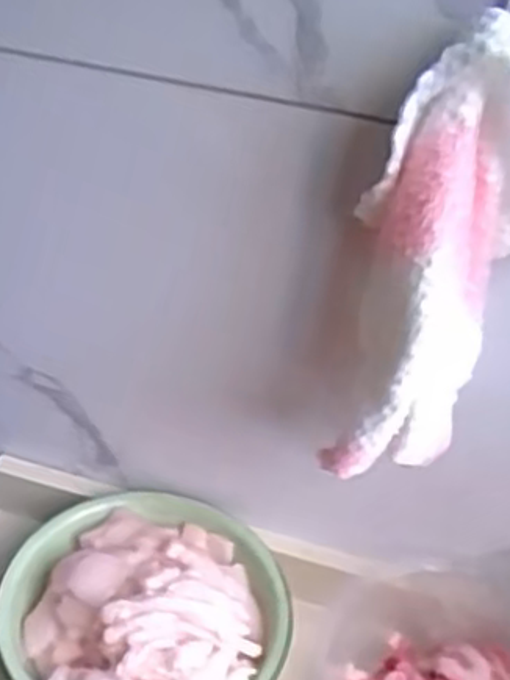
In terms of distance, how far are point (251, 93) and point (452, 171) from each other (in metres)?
0.113

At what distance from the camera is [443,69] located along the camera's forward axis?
0.401 meters

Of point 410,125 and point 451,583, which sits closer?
point 410,125

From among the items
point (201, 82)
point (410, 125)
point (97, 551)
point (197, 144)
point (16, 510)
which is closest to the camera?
point (410, 125)

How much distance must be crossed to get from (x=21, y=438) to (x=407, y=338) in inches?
13.39

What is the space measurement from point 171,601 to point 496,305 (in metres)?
0.245

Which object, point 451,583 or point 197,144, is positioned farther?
point 451,583

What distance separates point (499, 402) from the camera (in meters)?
0.565

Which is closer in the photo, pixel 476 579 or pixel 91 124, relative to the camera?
pixel 91 124

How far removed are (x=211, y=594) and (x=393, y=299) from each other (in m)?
0.214

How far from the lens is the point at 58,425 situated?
2.162 feet

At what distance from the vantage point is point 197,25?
459 mm

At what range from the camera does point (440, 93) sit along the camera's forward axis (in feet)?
1.354

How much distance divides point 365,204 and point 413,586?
29.1 centimetres

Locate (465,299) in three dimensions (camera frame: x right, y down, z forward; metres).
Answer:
(0.101, -0.020, 0.467)

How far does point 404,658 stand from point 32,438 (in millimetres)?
291

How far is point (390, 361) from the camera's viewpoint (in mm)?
464

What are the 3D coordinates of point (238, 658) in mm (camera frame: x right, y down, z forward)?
(-10, 188, 567)

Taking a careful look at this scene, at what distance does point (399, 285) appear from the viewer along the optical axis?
0.452 metres

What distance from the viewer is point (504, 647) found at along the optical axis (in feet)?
1.986

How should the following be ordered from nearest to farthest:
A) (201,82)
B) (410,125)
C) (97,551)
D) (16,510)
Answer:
(410,125) < (201,82) < (97,551) < (16,510)

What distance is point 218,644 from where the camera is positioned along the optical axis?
0.552 m

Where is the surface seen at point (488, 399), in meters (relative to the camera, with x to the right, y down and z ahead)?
(0.136, 0.034, 0.567)
